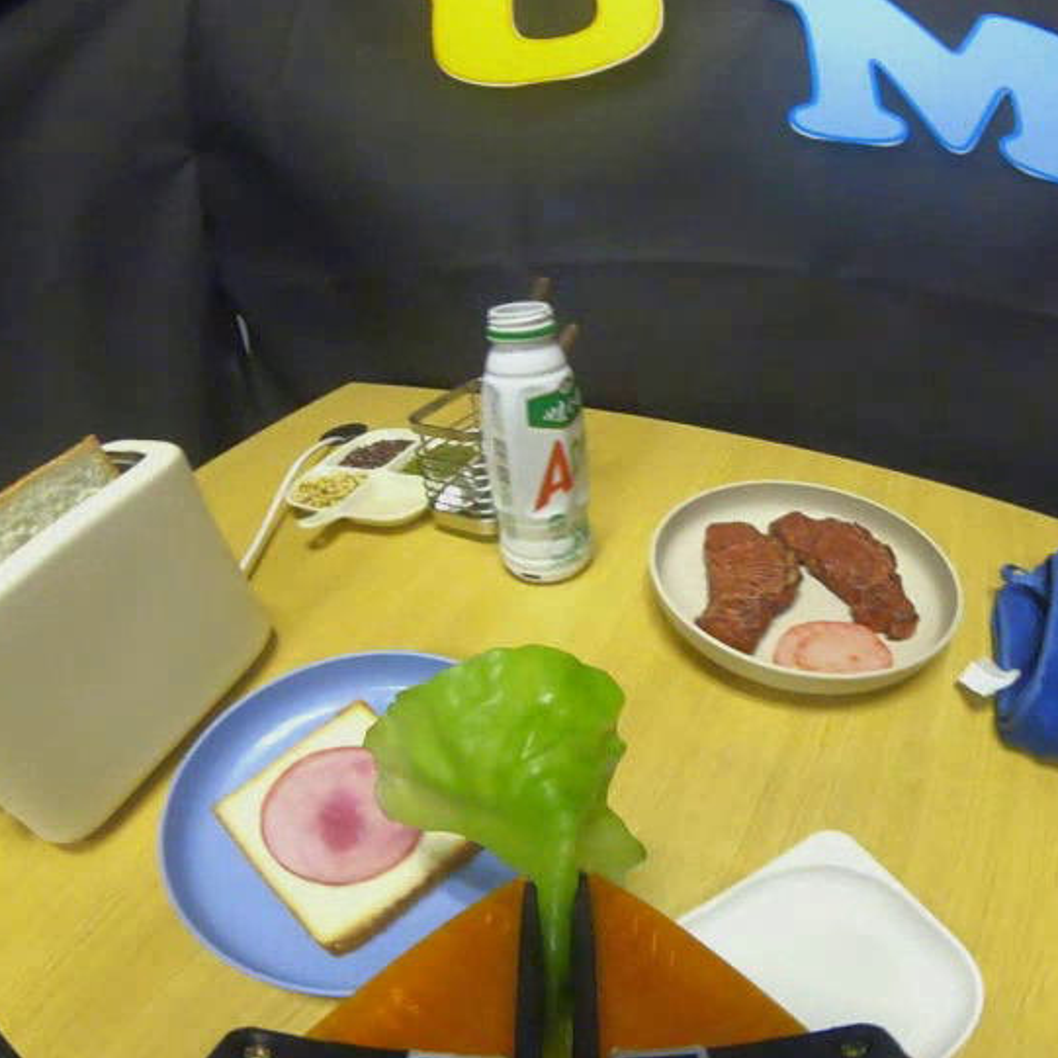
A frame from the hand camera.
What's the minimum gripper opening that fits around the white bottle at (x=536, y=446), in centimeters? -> Around 5.9 cm across.
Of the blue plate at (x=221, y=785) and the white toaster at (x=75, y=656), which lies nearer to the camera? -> I'd say the white toaster.
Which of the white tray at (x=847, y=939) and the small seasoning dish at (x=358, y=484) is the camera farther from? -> It's the small seasoning dish.
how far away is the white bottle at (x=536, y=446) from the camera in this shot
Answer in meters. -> About 0.348 m.
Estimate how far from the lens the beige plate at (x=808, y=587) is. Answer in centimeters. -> About 38.8 cm.
